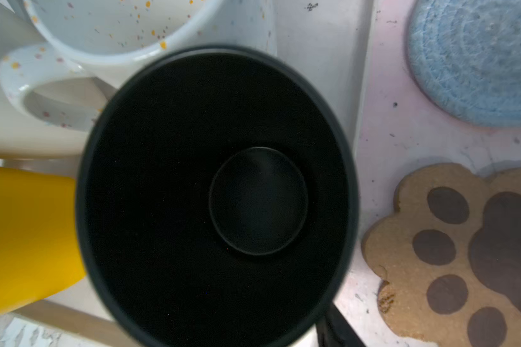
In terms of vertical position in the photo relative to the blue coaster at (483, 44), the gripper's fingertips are further down.
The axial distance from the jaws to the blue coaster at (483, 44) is 3.7 inches.
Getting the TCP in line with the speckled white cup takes 2.9 inches left and 4.1 inches up.
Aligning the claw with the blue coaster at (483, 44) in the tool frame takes 5.6 inches right and 4.0 inches up.
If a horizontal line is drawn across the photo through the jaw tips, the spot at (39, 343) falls below it.
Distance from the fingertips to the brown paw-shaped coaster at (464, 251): 5.1 inches.
